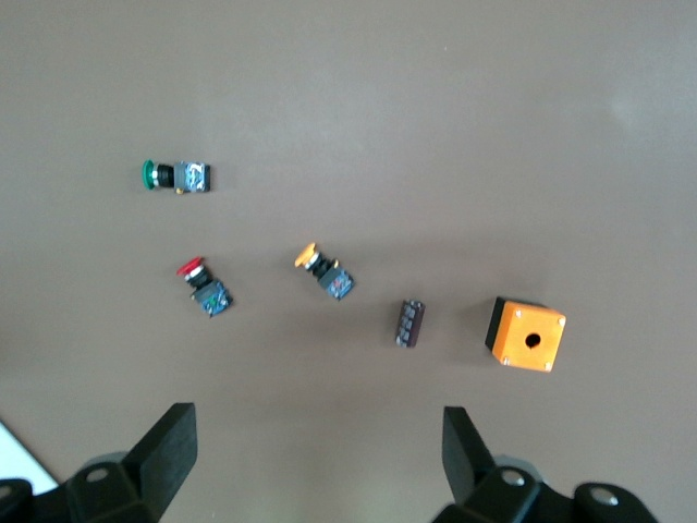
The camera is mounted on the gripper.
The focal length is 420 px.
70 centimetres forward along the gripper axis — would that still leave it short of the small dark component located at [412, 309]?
No
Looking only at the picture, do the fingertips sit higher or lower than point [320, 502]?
Higher
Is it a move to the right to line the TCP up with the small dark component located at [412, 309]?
Yes
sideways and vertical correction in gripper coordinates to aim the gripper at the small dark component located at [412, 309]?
9.8 centimetres to the right, 5.2 centimetres down
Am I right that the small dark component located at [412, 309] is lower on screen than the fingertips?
No
